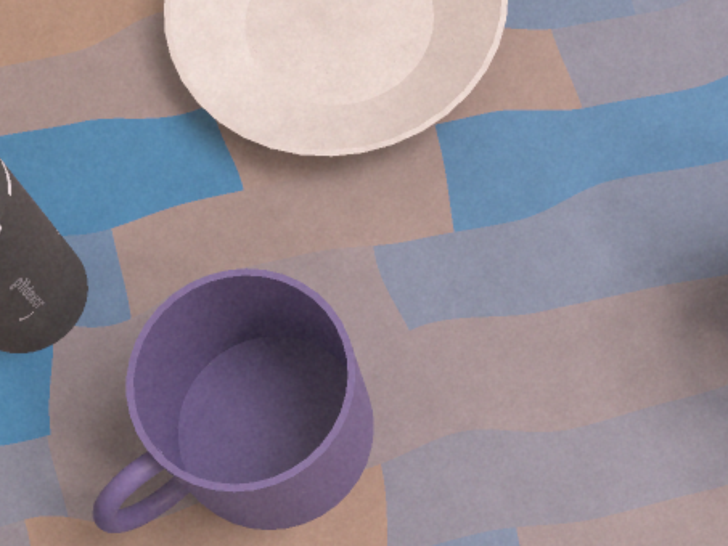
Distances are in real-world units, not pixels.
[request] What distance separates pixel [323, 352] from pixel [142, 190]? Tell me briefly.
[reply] I'd say 12.5cm.
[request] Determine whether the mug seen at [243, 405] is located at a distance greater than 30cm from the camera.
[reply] Yes.
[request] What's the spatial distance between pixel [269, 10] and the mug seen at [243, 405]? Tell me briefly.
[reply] 20.5cm
